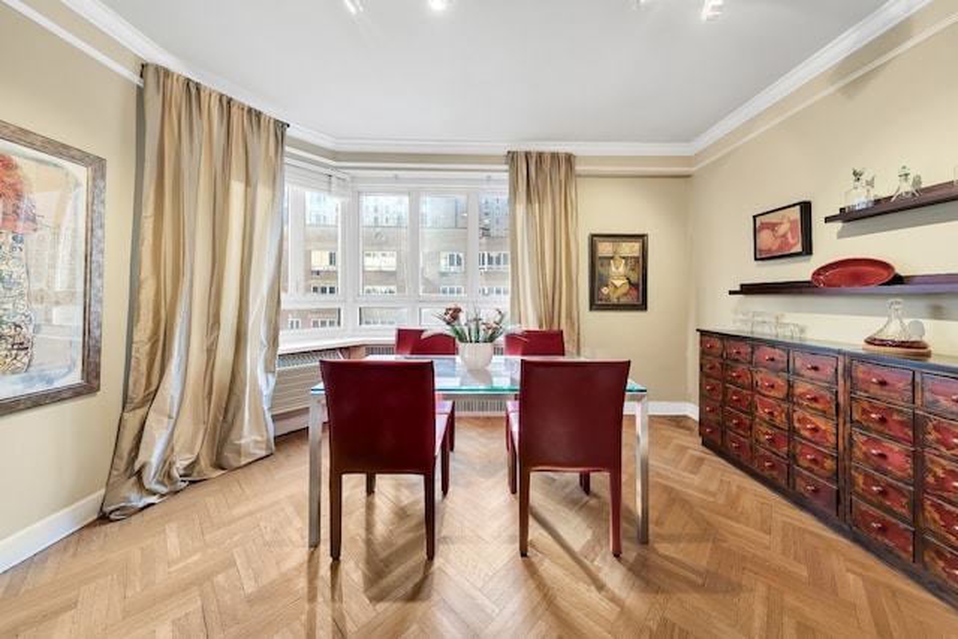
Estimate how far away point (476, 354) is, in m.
2.16
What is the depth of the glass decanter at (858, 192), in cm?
203.4
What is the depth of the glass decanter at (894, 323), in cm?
175.1
